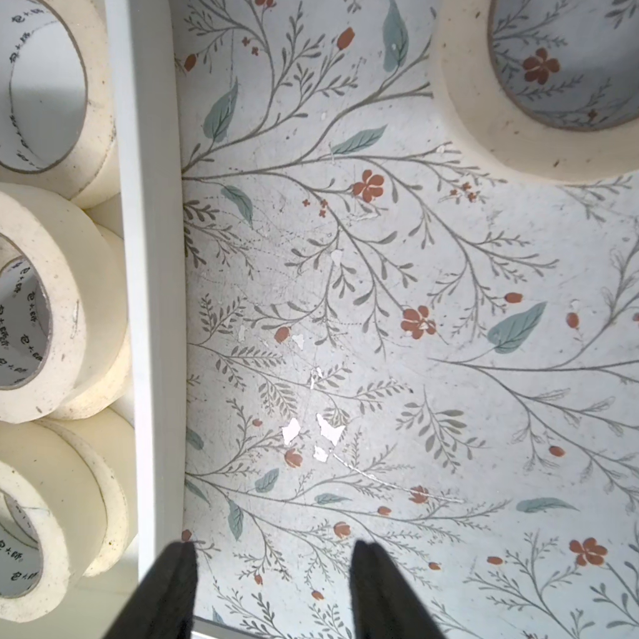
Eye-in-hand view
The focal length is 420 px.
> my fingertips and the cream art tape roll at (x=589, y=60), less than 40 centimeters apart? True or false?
True
